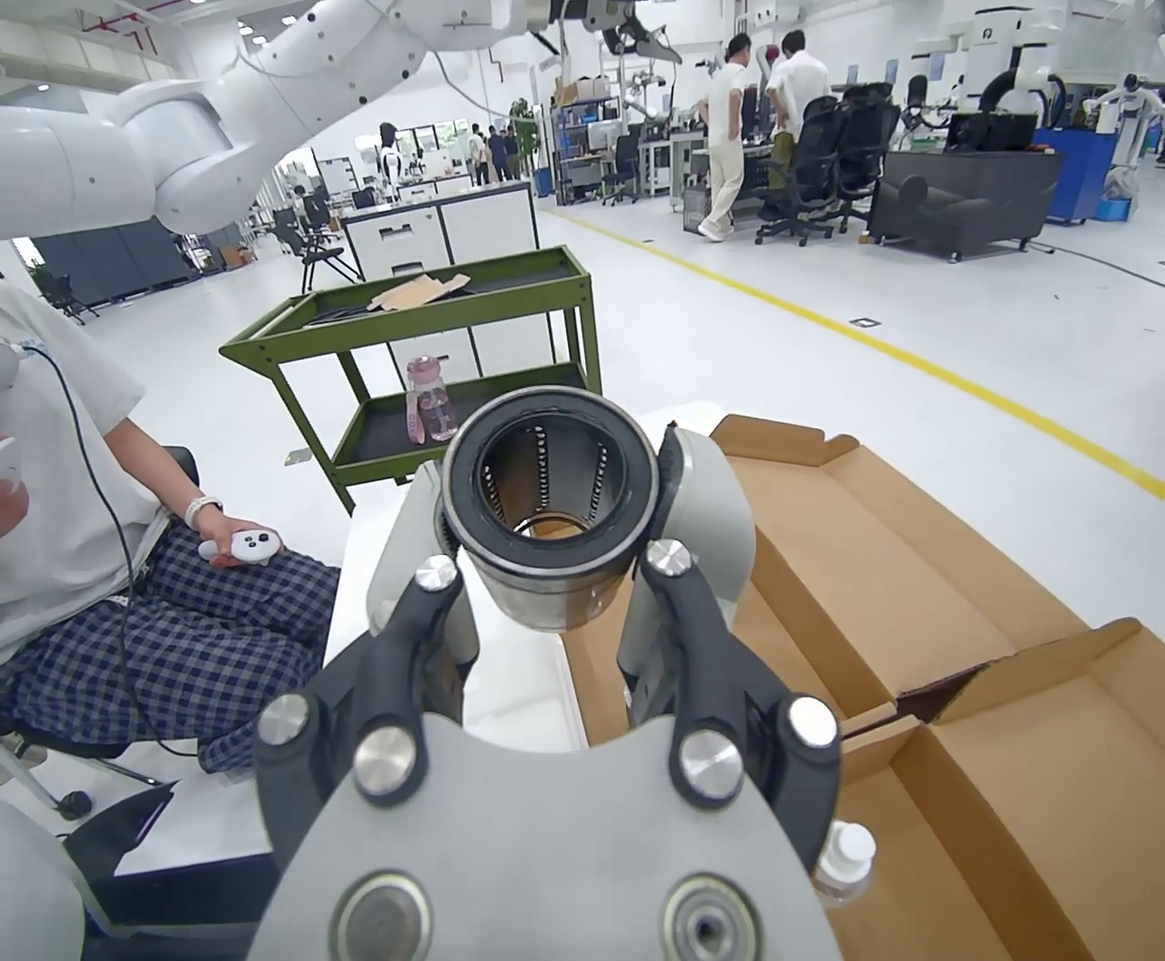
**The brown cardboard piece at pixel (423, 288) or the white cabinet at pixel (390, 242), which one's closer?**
the brown cardboard piece

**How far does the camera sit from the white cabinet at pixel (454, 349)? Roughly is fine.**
197 centimeters

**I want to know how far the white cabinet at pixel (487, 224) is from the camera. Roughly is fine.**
161 centimeters

